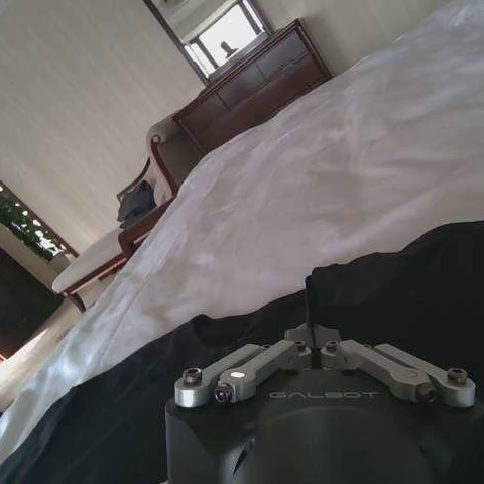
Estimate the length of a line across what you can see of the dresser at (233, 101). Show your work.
Actual size ≈ 111.6 cm
Opposite edges: (188, 132), (314, 47)
Size in pixels = √((314 - 188)² + (132 - 47)²) = 152 px
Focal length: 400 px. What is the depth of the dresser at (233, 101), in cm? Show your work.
Distance = focal length · actual size / size in pixels = 400 · 111.6 / 152 = 293.7 cm
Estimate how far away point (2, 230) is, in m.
4.509
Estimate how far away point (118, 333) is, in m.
0.558
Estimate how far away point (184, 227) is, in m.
0.832
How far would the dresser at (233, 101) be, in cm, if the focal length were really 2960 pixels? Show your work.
Distance = focal length · actual size / size in pixels = 2960 · 111.6 / 152 = 2173.3 cm
